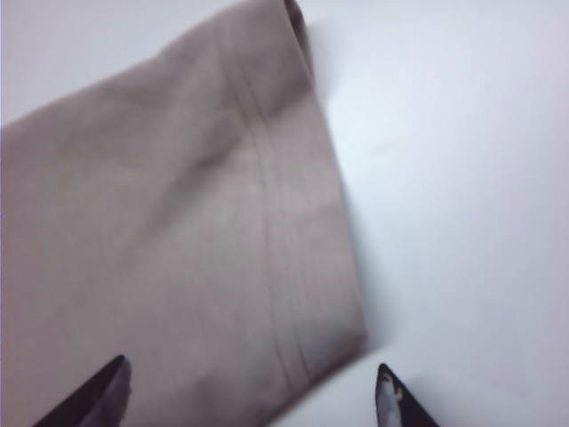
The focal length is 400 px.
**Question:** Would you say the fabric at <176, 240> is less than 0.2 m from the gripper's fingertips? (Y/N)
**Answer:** Y

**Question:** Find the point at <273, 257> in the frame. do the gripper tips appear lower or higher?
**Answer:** lower

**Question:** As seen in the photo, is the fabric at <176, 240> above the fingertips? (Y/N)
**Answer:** Y

